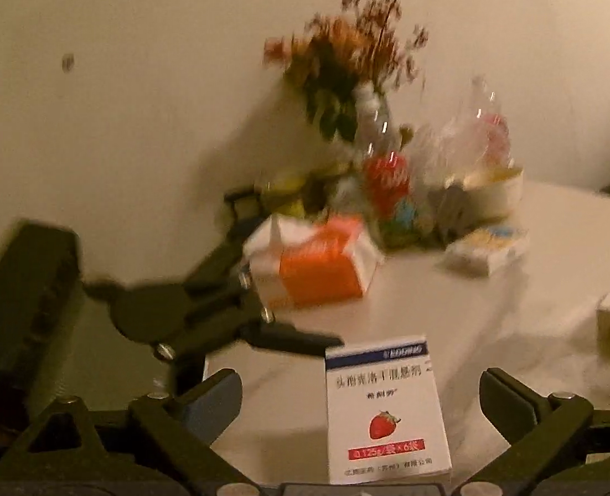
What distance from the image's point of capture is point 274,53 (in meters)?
0.580

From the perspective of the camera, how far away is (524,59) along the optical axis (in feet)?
2.461

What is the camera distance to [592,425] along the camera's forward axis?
0.225 feet

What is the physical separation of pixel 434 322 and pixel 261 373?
16.5cm

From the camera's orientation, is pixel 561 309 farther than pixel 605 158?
No

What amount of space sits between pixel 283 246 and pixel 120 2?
575 millimetres

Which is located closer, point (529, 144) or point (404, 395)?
point (404, 395)

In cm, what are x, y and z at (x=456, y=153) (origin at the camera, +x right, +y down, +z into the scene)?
(22.0, -14.2, 57.4)

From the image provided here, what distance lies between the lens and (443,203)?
0.489 metres

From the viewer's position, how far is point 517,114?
780 mm

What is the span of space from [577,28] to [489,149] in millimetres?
556

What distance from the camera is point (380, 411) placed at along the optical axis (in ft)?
0.577

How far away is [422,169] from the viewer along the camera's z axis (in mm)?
558

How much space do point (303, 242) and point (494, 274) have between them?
21.1cm

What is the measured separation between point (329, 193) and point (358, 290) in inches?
11.41

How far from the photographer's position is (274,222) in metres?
0.482

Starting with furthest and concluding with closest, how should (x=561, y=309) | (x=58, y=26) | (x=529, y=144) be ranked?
(x=529, y=144), (x=58, y=26), (x=561, y=309)

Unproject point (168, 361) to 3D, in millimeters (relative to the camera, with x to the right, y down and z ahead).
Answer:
(-67, 53, 187)

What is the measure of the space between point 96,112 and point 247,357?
0.548 metres

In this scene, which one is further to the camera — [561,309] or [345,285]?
[345,285]

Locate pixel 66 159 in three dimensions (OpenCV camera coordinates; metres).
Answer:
(-0.453, -0.168, 0.678)

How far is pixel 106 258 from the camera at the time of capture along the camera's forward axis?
2.422ft

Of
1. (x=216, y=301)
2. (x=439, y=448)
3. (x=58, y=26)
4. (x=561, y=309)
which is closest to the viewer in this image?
(x=439, y=448)
